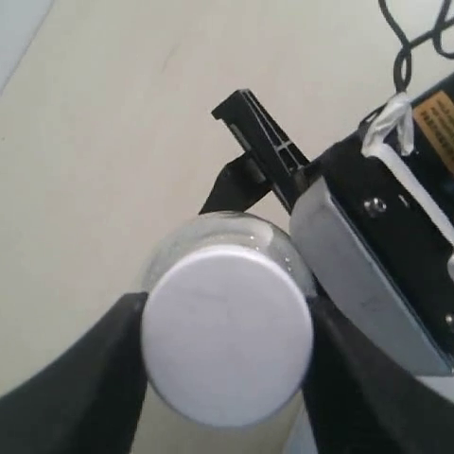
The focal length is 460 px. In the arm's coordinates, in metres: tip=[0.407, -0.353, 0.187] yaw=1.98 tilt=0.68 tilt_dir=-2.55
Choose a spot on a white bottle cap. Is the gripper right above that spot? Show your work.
White bottle cap: at (227, 334)
Spot straight below the gripper: (271, 344)
Error right in the picture ≈ 0.001 m
Error up in the picture ≈ -0.002 m
Picture right, in the arm's axes = (cos(yaw), sin(yaw)) = (cos(1.98), sin(1.98)) = (-0.398, 0.917)
Picture up, in the arm's axes = (-sin(yaw), cos(yaw)) = (-0.917, -0.398)
Move = error right · picture right + error up · picture up = 0.001 · (-0.398, 0.917) + (-0.002) · (-0.917, -0.398) = (0.001, 0.002) m
Goal = tip + move = (0.407, -0.353) + (0.001, 0.002) = (0.408, -0.351) m
Distance to move = √(0.001² + 0.002²) = 0.002 m
Lined up (within 0.02 m)? 0.002 < 0.02, so yes
